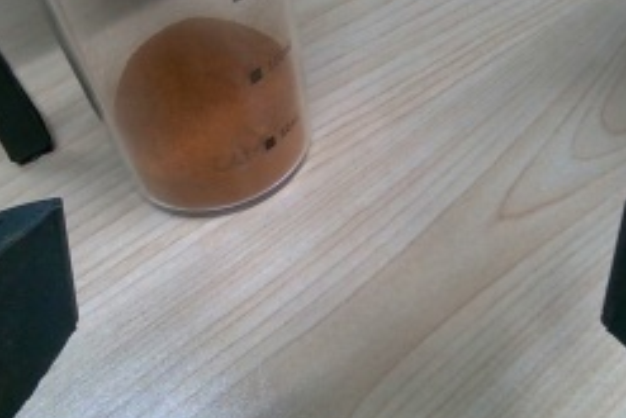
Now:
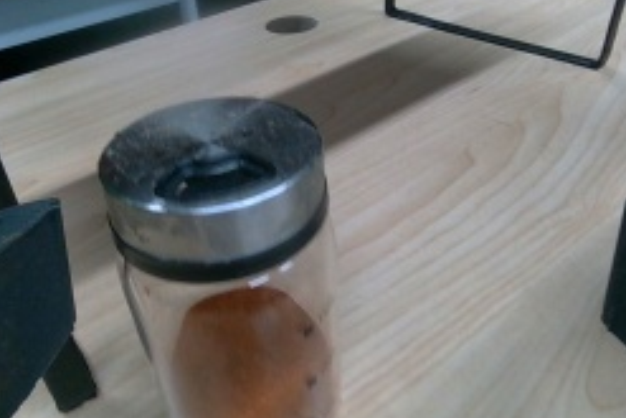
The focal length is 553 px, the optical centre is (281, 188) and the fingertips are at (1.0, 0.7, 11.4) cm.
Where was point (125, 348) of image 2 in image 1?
[83, 109]
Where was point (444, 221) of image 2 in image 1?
out of view
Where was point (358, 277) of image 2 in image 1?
[345, 29]
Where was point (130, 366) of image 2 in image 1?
[88, 123]
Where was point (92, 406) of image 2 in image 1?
[48, 159]
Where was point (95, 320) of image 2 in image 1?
[54, 94]
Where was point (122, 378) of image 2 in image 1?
[80, 134]
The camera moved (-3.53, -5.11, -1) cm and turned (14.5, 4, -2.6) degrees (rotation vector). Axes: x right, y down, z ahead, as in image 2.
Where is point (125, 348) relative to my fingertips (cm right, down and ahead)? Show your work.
In image 1: (83, 109)
Lens distortion: small
Without the rotation = (83, 109) rotated by (-14.5, -4, 2.6) degrees = (40, 239)
Disparity in y = 239 − 348 = -109 px
Pixels from centre = 239 − 188 = 51 px
Depth = (focal length × move down − pixels from centre × move ahead) / disparity = (553 × (-5.11) − 51 × (-1)) / (-109) = (-2825.83 − (-51)) / (-109) = -2774.83 / (-109) = 25.5 cm
Right of the camera = (x − centre x) × depth / focal length = (125 − 281) × 25.5 / 553 = -7.2 cm
Down from the camera = (y − centre y) × depth / focal length = (348 − 188) × 25.5 / 553 = 7.4 cm
From the fingertips = (right, down, depth) − fingertips = (-7.2, 7.4, 25.5) − (1.0, 0.7, 11.4) = (-8.2, 6.7, 14.1) cm
Would the fingertips close on that exact spot? no
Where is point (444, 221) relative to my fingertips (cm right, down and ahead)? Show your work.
In image 1: out of view, so can't triangulate
Depth ≈ 31.5 cm
Right of the camera = (x − centre x) × depth / focal length = (444 − 281) × 31.5 / 553 = 9.3 cm
Down from the camera = (y − centre y) × depth / focal length = (221 − 188) × 31.5 / 553 = 1.9 cm
From the fingertips = (right, down, depth) − fingertips = (9.3, 1.9, 31.5) − (1.0, 0.7, 11.4) = (8.3, 1.2, 20.1) cm
Would the fingertips close on that exact spot? no
